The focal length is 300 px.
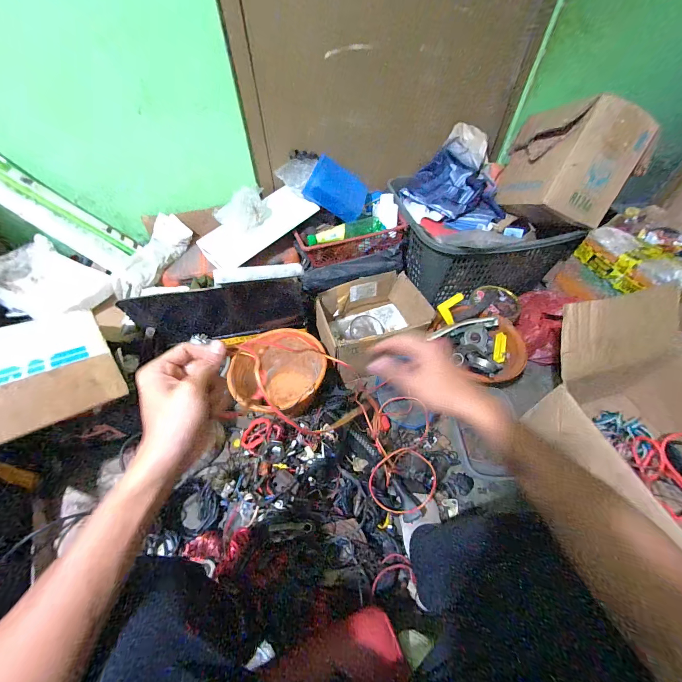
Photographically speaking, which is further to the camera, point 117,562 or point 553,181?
point 553,181

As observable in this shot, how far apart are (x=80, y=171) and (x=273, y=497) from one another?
975 millimetres

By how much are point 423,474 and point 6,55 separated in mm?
1330

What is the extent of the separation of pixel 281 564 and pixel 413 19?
1314mm

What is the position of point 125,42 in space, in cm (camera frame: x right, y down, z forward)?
(-48.5, -67.1, 68.5)

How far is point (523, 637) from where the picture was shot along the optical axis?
0.387 m

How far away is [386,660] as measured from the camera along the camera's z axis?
0.440m

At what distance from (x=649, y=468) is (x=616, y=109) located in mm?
862

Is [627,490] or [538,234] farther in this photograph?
[538,234]

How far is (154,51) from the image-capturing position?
2.293 ft

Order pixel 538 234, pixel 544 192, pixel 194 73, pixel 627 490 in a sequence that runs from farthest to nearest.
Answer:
pixel 538 234 > pixel 544 192 > pixel 194 73 > pixel 627 490

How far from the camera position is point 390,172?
3.472ft

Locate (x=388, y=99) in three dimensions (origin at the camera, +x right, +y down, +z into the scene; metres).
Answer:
(0.141, -0.724, 0.913)

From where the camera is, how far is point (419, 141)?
3.330 ft

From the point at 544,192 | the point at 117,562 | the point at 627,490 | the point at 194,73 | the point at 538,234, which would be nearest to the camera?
the point at 117,562

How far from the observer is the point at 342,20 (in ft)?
2.419

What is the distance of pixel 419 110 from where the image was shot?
953 mm

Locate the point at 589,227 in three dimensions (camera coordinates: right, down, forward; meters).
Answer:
(0.695, -0.318, 0.853)

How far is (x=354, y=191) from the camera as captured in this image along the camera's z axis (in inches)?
34.92

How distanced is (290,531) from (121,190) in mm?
987

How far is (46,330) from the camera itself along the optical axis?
58.1 cm

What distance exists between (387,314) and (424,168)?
51.2 cm

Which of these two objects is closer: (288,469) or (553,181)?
(288,469)
